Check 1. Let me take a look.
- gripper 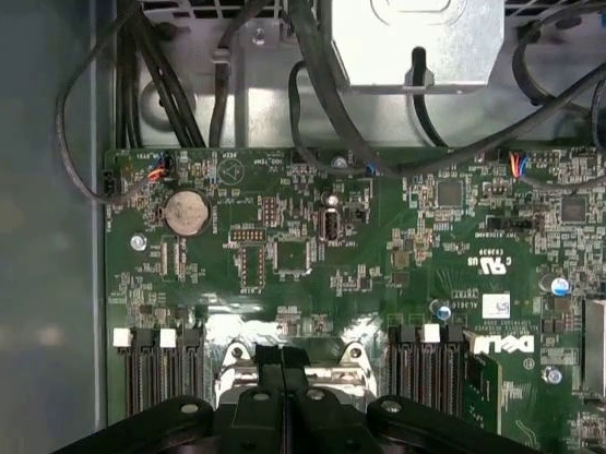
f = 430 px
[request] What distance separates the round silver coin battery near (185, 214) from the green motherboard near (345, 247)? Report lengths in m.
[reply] 0.077 m or so.
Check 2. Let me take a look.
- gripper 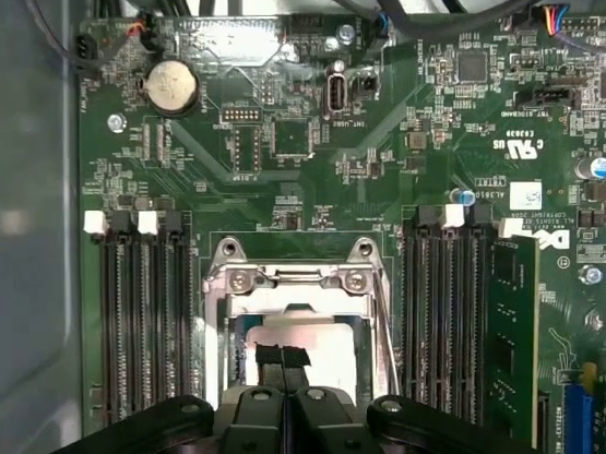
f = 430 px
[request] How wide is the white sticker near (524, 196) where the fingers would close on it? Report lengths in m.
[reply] Somewhere near 0.013 m.
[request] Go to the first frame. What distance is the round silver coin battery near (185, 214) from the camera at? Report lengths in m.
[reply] It's 0.200 m away.
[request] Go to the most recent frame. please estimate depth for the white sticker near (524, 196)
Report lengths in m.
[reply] Estimated at 0.178 m.
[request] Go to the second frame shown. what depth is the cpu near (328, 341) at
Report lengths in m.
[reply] Close to 0.172 m.
